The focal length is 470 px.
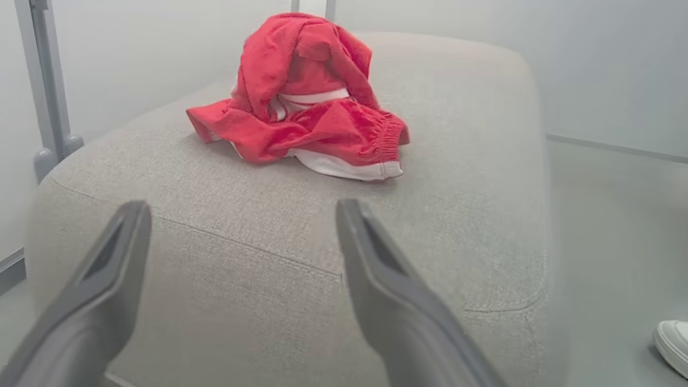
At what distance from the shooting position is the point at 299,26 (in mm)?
436

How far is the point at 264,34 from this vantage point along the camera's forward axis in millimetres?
445

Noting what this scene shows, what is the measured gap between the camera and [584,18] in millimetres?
1182

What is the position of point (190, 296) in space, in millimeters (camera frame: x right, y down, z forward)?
(-131, 89, 392)

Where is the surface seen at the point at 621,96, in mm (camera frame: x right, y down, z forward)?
(661, -238, 1242)

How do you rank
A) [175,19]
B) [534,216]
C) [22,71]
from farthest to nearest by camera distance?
[175,19], [22,71], [534,216]

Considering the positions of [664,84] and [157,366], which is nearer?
[157,366]

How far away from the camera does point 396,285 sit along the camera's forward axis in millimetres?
77

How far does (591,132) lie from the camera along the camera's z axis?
130.3cm

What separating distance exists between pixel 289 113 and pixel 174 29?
0.639 m

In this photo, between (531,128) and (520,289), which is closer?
(520,289)

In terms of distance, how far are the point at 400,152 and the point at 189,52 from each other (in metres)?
0.736

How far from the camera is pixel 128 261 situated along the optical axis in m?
0.079

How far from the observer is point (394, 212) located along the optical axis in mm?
408

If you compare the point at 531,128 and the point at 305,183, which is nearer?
the point at 305,183

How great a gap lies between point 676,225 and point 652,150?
0.748 feet

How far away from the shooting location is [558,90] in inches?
50.31

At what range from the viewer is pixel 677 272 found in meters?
0.987

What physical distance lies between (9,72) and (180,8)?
443mm

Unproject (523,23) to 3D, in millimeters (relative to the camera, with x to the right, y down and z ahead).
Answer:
(440, -426, 1226)

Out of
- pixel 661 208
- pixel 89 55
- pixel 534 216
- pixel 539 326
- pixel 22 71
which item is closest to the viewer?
pixel 539 326

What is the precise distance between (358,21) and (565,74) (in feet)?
1.790

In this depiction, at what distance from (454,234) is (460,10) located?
1.018 meters
